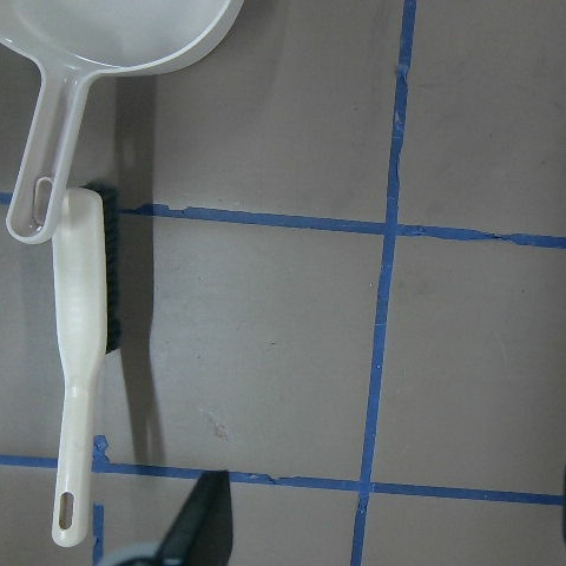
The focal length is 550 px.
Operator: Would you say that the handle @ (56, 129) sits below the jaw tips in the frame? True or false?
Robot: False.
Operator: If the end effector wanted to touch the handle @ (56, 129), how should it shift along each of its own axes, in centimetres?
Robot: The fingertips will meet the handle @ (56, 129) after a gripper-frame move of 22.4 centimetres left, 14.1 centimetres up and 24.5 centimetres forward.
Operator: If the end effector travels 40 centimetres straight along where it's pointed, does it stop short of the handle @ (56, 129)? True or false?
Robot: false
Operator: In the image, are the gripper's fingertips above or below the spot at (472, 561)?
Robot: In the image, the gripper's fingertips are above the spot at (472, 561).
